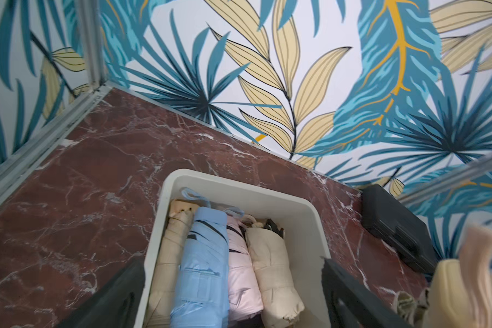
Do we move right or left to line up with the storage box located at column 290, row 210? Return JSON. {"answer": "right"}
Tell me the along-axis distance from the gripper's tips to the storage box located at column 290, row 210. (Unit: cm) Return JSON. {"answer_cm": 23.4}
